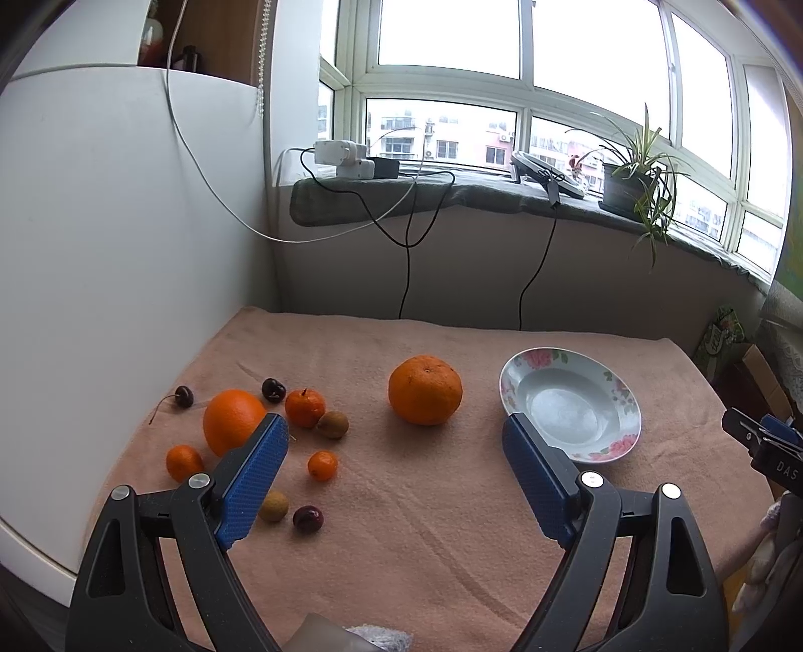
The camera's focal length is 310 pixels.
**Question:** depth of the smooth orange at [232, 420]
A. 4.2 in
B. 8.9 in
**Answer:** B

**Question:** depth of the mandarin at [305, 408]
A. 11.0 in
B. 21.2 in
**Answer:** A

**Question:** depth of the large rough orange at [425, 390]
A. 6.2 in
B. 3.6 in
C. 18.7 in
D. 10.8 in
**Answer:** D

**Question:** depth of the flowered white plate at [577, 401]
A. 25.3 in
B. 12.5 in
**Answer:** B

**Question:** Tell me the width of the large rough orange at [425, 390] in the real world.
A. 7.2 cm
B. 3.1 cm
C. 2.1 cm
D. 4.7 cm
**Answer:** A

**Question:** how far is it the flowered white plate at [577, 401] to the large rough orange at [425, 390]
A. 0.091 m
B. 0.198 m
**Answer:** B

